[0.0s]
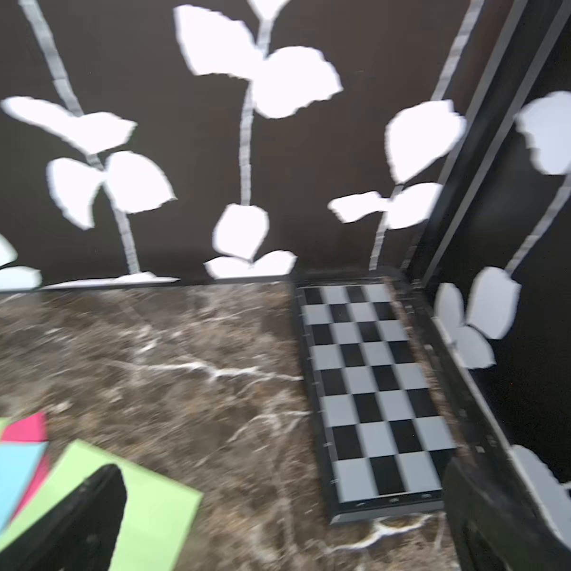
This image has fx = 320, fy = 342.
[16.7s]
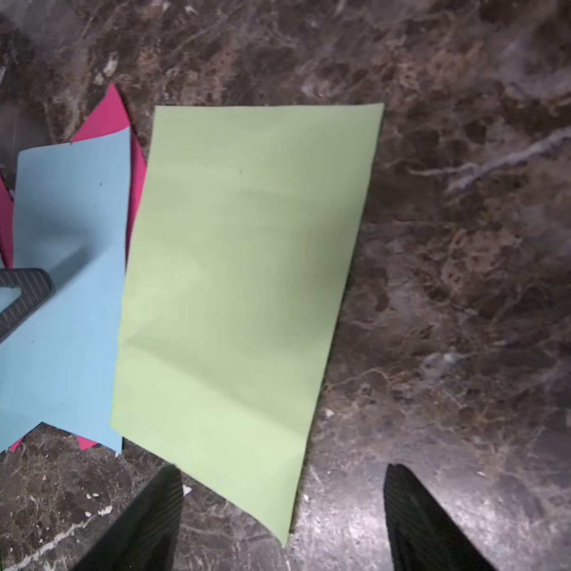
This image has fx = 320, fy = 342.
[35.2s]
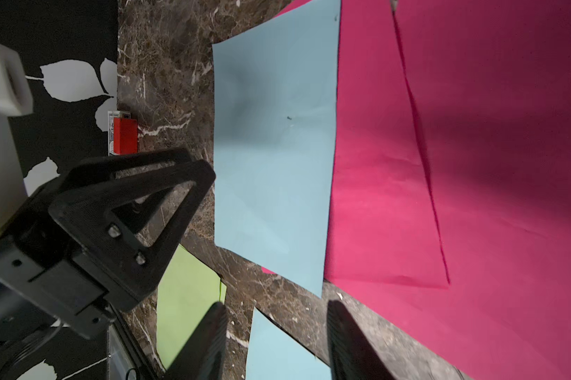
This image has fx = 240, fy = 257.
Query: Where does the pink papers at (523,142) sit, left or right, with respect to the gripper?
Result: Right.
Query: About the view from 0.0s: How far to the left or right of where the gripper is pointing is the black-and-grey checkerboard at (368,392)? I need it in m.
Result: 0.098 meters right.
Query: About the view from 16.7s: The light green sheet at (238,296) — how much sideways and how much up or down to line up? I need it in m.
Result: 0.025 meters left, 0.004 meters up.
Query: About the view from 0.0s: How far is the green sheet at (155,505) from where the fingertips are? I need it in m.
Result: Approx. 0.276 meters.
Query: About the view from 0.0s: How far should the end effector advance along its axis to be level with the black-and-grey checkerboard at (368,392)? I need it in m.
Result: Approx. 0.218 meters.
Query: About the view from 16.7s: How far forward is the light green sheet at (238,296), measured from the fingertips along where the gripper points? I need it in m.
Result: Approx. 0.100 meters.
